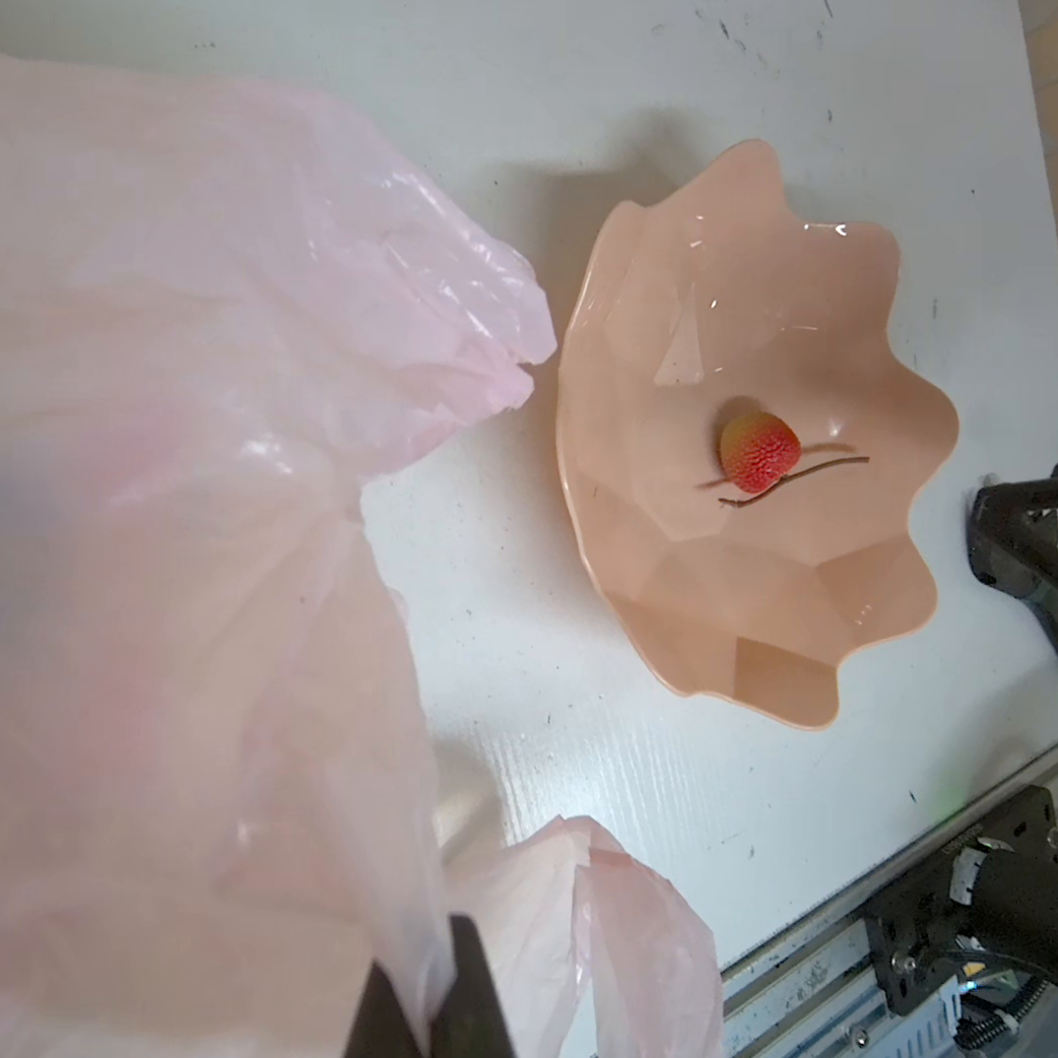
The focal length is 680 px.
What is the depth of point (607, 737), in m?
0.349
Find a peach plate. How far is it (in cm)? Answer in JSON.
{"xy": [731, 314], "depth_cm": 37.1}
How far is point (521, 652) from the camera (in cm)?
33.0
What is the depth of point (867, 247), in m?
0.354
